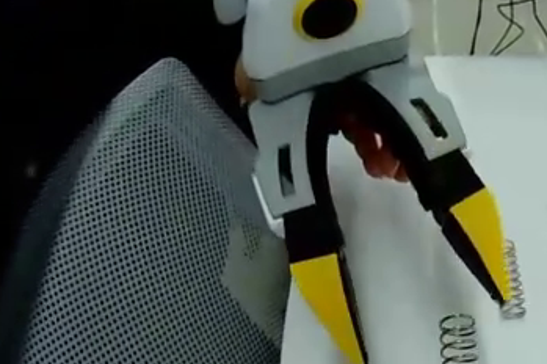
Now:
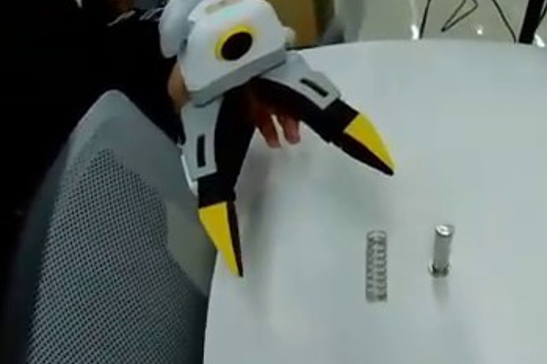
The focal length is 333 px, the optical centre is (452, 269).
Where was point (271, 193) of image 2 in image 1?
[363, 200]
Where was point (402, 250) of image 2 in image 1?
[532, 261]
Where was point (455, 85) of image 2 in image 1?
[540, 99]
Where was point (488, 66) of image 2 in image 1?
out of view
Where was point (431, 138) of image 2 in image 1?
[534, 149]
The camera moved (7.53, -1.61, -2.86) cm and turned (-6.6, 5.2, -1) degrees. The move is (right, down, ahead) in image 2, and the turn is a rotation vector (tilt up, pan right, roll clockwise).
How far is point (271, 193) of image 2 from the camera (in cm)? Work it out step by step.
Same point in image 1: (363, 200)
Lens distortion: too large to triangulate
Depth by eye ≈ 27.4 cm
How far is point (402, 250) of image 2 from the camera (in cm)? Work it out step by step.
Same point in image 1: (532, 261)
Lens distortion: small
With the camera's turn undone = (532, 261) rotated by (6.6, -5.2, 1) degrees = (502, 224)
Shift in x = 502 − 402 = 100 px
Pixels from centre = 502 − 452 = 50 px
Depth = (focal length × move right − pixels from centre × move ahead) / shift = (333 × 7.53 − 50 × (-2.86)) / 100 = (2507.49 − (-143)) / 100 = 2650.49 / 100 = 26.5 cm
